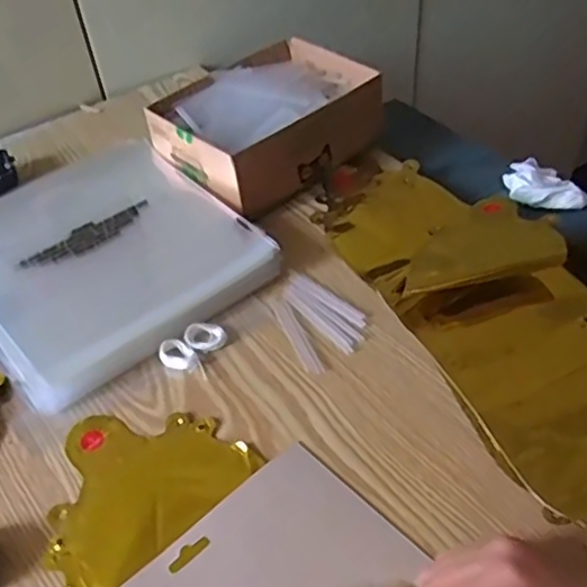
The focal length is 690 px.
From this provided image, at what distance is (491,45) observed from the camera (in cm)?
146.3

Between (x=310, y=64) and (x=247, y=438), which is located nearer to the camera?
(x=247, y=438)

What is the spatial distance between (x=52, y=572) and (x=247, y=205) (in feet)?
1.068

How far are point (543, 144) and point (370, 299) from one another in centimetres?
126.1

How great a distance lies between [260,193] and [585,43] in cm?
110.5

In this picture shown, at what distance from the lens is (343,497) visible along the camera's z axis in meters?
0.420

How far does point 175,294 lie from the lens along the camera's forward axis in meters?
0.544

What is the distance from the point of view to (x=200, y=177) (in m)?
0.619

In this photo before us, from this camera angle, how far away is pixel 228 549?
40.7 centimetres

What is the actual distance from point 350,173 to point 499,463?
329 mm

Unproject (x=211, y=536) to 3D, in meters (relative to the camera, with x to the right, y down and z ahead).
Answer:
(-0.049, 0.146, 0.409)

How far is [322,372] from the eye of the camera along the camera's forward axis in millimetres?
495

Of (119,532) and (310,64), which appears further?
(310,64)

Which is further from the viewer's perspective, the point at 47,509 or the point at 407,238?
the point at 407,238

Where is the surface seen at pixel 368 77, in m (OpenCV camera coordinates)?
(0.071, -0.204, 0.664)

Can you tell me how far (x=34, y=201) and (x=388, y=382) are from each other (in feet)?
1.187

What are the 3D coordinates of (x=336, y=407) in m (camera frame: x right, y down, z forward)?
(0.030, 0.079, 0.472)

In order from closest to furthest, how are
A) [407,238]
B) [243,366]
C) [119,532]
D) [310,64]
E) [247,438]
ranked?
[119,532], [247,438], [243,366], [407,238], [310,64]

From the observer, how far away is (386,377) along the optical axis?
1.600 feet

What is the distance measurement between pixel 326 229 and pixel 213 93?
0.545 ft

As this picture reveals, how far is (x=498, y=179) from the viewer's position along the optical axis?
66.0 centimetres

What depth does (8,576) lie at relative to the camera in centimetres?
40.2

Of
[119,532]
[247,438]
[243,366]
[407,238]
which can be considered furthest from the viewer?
[407,238]
